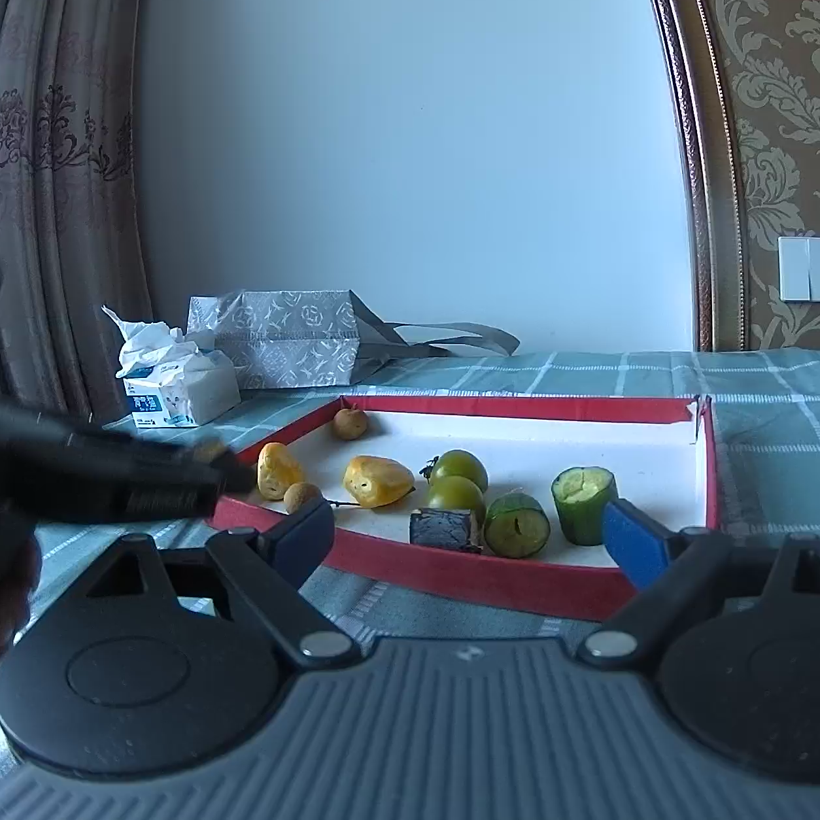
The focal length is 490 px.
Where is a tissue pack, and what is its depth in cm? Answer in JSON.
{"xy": [172, 378], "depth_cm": 49.4}
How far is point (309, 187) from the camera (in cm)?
86.1
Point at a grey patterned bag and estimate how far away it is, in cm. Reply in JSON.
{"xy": [290, 339], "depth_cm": 59.3}
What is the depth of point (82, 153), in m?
0.752
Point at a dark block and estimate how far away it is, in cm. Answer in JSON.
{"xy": [441, 526], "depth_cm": 22.2}
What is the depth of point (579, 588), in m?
0.184
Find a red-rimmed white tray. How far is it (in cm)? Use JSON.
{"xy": [705, 467], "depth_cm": 24.5}
